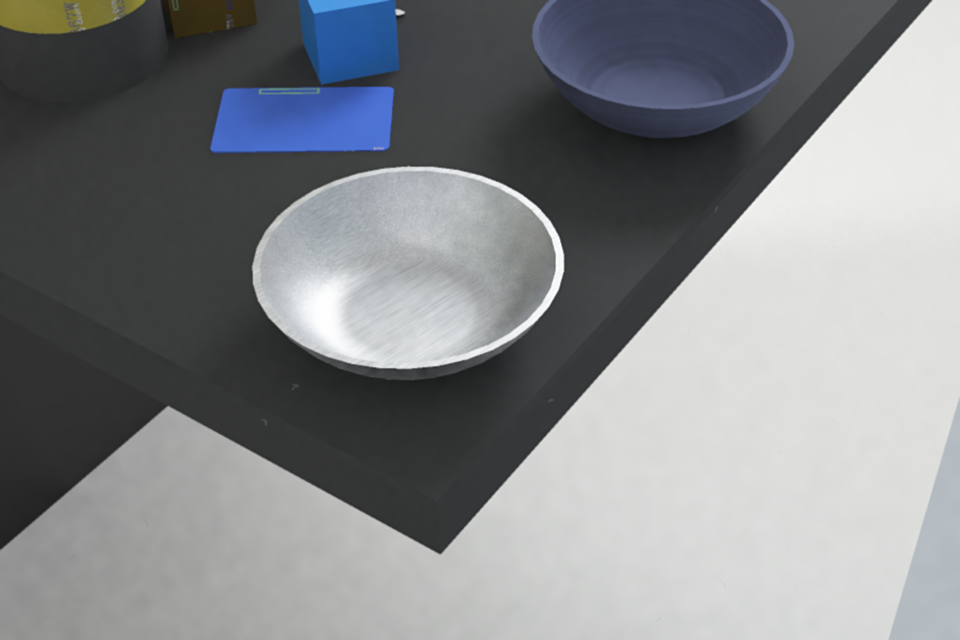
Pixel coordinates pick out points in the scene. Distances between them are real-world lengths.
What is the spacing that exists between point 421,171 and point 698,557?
3.640ft

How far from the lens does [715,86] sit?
0.740 metres

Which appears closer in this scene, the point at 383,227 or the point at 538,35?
the point at 383,227

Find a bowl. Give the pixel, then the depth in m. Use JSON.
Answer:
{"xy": [663, 60], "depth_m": 0.758}

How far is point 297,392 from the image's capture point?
0.592 metres

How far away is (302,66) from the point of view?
766 mm

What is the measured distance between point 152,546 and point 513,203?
116.9 cm

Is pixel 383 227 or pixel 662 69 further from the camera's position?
pixel 662 69

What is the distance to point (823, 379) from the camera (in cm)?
187.3

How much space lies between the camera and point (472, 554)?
1.675m

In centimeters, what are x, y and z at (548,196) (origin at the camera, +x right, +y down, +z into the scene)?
(3.2, -5.7, 68.3)

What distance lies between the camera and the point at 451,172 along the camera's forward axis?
0.643m

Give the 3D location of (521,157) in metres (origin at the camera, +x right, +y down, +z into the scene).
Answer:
(0.020, -0.077, 0.706)

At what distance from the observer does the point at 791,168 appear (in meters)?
2.200

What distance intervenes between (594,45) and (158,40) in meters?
0.223

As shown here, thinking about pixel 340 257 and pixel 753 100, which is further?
pixel 753 100

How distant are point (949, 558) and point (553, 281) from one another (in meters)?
0.232

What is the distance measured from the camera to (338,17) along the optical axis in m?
0.731
